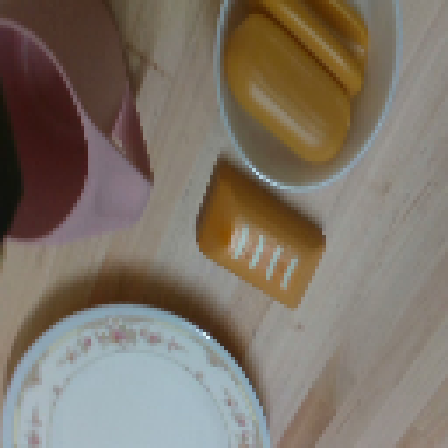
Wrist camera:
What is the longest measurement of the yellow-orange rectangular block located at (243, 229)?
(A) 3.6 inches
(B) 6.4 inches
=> A
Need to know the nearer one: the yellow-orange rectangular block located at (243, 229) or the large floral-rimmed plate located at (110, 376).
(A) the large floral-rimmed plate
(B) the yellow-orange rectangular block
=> B
